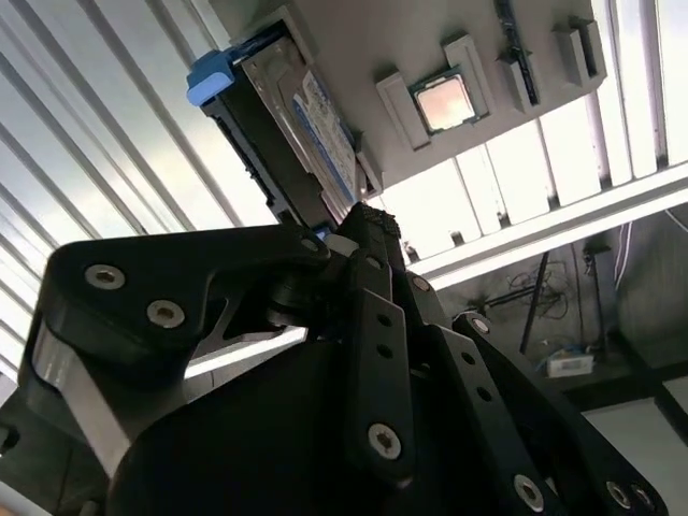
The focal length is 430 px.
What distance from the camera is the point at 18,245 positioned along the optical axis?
0.376 m

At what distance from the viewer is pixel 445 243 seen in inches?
14.29

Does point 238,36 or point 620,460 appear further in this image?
point 238,36

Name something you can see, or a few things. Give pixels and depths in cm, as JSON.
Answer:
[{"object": "disk", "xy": [291, 134], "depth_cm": 16.5}, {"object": "small square CPU chip", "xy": [443, 101], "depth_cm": 28.3}]

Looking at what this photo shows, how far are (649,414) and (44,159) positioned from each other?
1.930 m

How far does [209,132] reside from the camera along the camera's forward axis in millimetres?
317

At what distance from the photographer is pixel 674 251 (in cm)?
131.2

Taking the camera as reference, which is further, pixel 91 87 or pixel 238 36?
pixel 91 87

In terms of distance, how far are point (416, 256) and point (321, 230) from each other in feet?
0.690

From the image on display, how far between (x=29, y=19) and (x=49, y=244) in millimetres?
182

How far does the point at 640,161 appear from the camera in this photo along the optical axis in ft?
1.046

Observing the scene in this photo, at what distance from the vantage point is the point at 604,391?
64.59 inches

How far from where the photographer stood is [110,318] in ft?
0.217

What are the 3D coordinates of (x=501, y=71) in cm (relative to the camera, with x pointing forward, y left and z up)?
(27.8, -10.5, 12.1)

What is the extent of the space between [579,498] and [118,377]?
3.37 inches

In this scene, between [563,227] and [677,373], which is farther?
[677,373]

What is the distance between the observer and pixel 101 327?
66 millimetres

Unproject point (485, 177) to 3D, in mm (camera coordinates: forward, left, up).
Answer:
(332, -112, 61)
